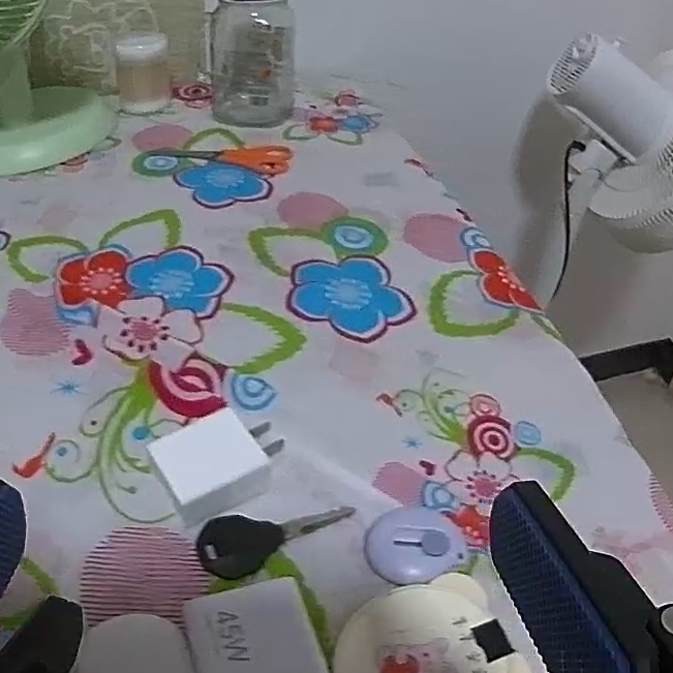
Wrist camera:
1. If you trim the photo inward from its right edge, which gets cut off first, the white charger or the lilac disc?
the lilac disc
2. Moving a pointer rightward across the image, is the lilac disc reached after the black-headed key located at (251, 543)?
yes
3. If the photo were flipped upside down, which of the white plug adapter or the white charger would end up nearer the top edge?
the white charger
